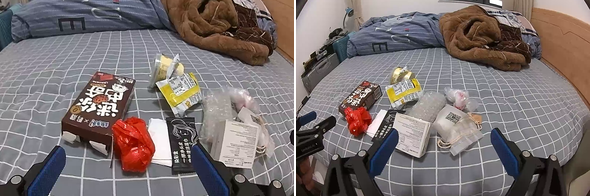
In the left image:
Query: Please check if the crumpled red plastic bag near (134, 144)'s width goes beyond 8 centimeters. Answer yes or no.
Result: no
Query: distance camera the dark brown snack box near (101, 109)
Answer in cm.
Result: ~25.9 centimeters
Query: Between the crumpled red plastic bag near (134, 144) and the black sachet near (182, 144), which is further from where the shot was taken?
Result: the black sachet
